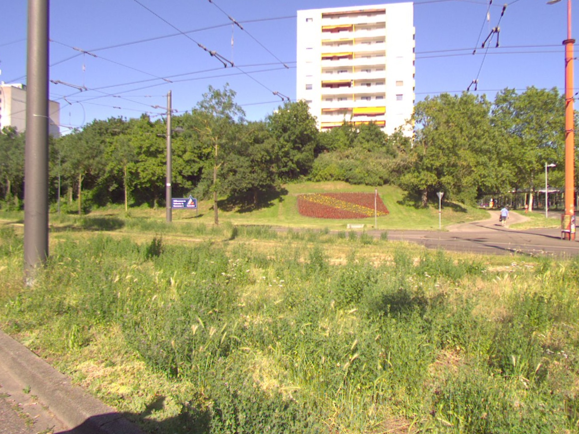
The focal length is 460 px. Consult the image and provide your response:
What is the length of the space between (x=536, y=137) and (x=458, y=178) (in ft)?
100

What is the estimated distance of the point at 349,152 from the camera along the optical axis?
5620cm

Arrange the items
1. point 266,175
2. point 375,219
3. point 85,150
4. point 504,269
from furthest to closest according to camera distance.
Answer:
point 266,175, point 375,219, point 85,150, point 504,269

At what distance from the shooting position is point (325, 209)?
45534 mm

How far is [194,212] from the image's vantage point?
5209cm

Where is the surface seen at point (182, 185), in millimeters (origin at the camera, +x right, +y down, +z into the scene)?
(-12460, -3613, 54883)

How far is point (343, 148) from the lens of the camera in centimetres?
5725

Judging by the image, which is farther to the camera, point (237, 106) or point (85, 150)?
point (85, 150)

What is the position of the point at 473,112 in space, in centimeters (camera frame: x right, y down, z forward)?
(2868, -1580, 6923)

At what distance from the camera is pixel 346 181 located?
176 feet

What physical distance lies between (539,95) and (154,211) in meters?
58.0

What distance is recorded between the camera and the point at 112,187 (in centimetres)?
6221

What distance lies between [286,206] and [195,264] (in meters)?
40.1

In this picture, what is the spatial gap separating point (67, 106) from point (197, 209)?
92.2 feet

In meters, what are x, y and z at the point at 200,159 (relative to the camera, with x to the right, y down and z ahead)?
(-10.92, -7.00, 57.86)

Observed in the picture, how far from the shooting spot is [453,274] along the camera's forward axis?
8.46 m

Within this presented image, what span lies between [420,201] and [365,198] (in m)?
6.14

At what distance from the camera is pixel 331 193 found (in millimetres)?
51352

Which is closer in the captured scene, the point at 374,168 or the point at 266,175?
the point at 266,175

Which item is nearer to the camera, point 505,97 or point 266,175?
point 266,175

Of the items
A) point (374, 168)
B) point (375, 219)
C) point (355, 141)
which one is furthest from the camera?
point (355, 141)

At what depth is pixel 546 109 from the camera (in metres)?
66.4

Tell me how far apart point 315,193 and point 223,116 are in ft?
89.2
